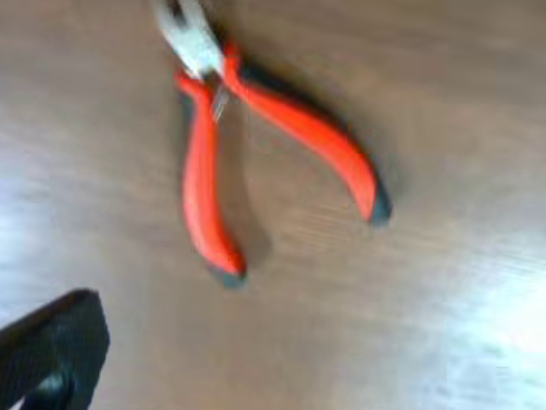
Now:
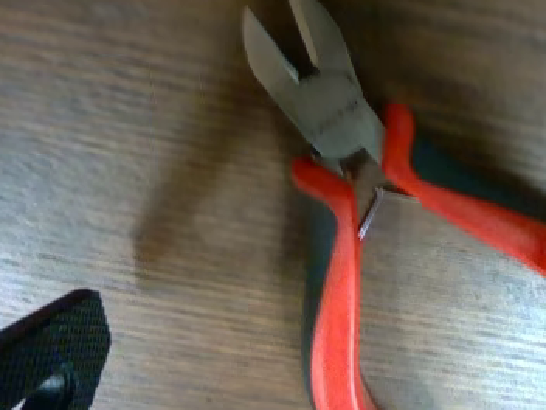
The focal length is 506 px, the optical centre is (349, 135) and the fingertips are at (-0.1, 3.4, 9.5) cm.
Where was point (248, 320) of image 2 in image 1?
[152, 176]
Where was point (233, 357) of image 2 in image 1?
[143, 201]
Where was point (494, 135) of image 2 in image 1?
[295, 71]
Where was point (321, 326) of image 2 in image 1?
[190, 171]
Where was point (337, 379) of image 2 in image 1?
[200, 206]
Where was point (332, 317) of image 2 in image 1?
[196, 165]
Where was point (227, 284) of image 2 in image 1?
[141, 151]
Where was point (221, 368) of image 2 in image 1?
[135, 207]
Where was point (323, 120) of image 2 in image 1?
[192, 52]
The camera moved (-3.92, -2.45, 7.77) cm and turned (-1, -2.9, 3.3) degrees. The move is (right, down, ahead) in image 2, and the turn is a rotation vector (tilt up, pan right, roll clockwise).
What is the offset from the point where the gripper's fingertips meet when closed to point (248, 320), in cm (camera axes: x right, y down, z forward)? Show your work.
In image 1: (152, 176)
Lens distortion: small
Corrected for the turn = (152, 176) rotated by (1, 2.9, -3.3) degrees = (184, 177)
Shift in y = 177 - 320 = -143 px
Pixels from centre = 177 - 135 = 42 px
Depth = (focal length × move down - pixels from centre × move ahead) / shift = (506 × (-2.45) - 42 × 7.77) / (-143) = (-1239.7 - 326.34) / (-143) = -1566.04 / (-143) = 11.0 cm
Right of the camera = (x - centre x) × depth / focal length = (248 - 349) × 11.0 / 506 = -2.2 cm
Down from the camera = (y - centre y) × depth / focal length = (320 - 135) × 11.0 / 506 = 4.0 cm
Offset = (right, down, depth) - fingertips = (-2.2, 4.0, 11.0) - (-0.1, 3.4, 9.5) = (-2.1, 0.6, 1.5) cm
Between the fingers? maybe
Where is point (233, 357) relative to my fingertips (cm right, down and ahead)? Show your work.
In image 1: (143, 201)
Lens distortion: small
Corrected for the turn = (143, 201) rotated by (1, 2.9, -3.3) degrees = (176, 202)
Shift in y = 202 - 357 = -155 px
Pixels from centre = 202 - 135 = 67 px
Depth = (focal length × move down - pixels from centre × move ahead) / shift = (506 × (-2.45) - 67 × 7.77) / (-155) = (-1239.7 - 520.59) / (-155) = -1760.29 / (-155) = 11.4 cm
Right of the camera = (x - centre x) × depth / focal length = (233 - 349) × 11.4 / 506 = -2.6 cm
Down from the camera = (y - centre y) × depth / focal length = (357 - 135) × 11.4 / 506 = 5.0 cm
Offset = (right, down, depth) - fingertips = (-2.6, 5.0, 11.4) - (-0.1, 3.4, 9.5) = (-2.5, 1.6, 1.9) cm
Between the fingers? no
